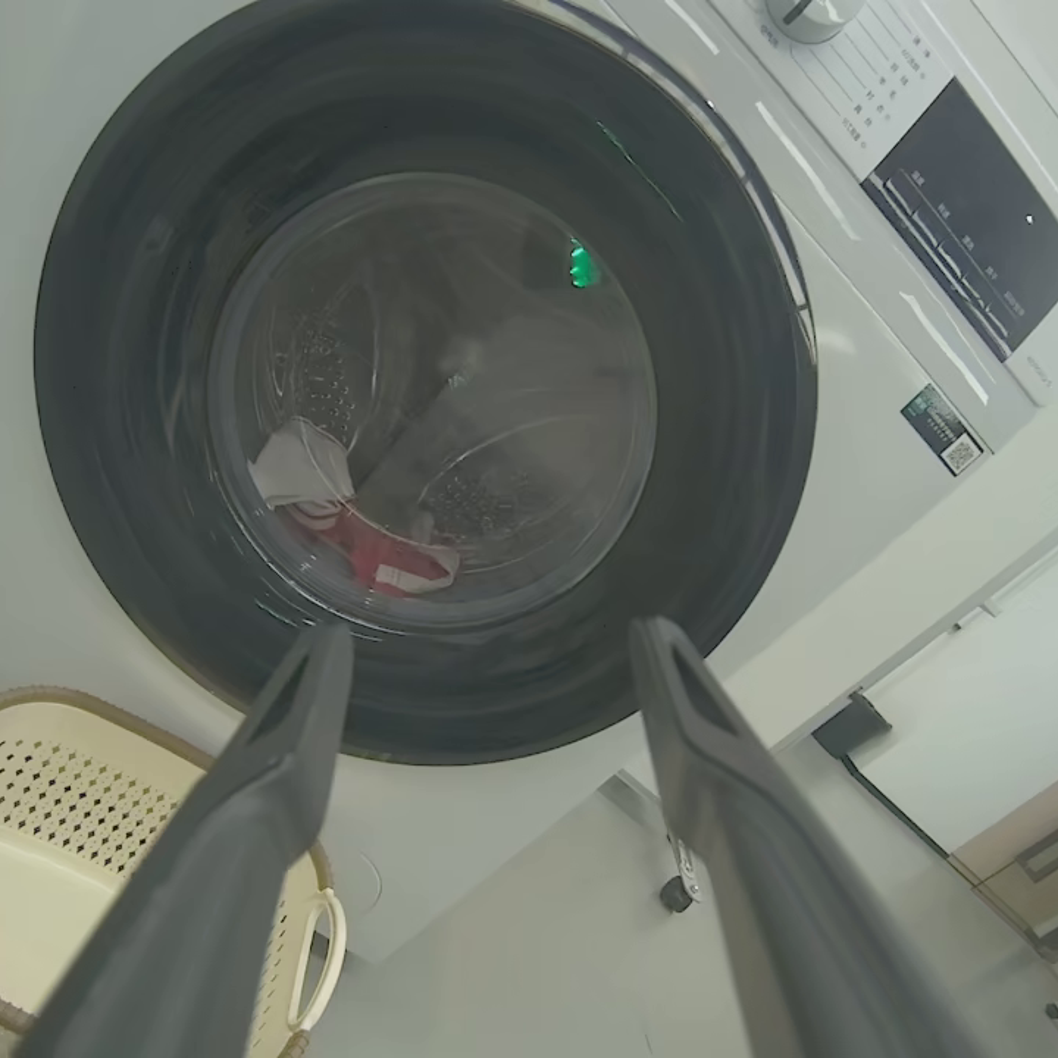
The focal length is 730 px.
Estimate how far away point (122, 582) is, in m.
0.447
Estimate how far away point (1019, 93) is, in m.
0.374
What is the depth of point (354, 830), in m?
0.556
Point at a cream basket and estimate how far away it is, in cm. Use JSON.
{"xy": [36, 791], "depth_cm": 49.9}
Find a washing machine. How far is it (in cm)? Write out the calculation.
Pixel: (485, 325)
Opposite edges: (32, 110), (828, 594)
Span in pixels = sqrt((828 - 32)^2 + (594 - 110)^2) = 932 px
Real span: about 55.2 cm
Distance = focal length * real span / span in pixels = 730 * 55.2 / 932 = 43.2 cm
